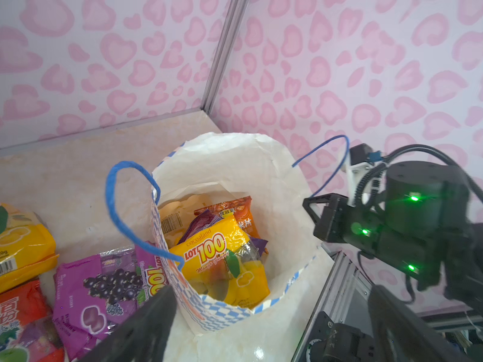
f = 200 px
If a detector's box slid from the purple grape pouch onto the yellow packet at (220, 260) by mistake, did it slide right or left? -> right
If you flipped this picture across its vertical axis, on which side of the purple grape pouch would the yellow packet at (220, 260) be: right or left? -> left
